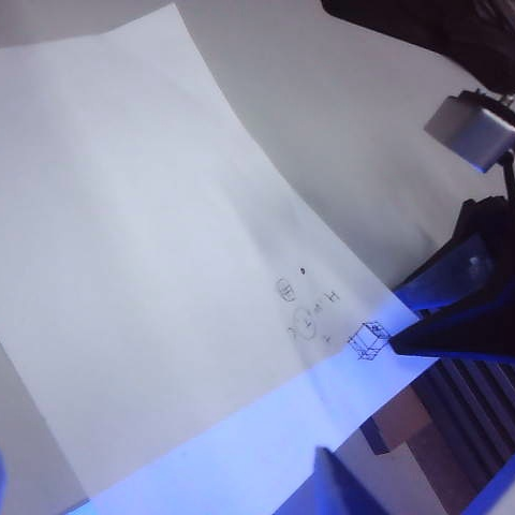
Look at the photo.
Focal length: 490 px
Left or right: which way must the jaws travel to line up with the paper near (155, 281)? left
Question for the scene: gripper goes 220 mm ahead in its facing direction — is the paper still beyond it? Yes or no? No
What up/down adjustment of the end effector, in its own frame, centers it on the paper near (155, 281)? 55 mm down
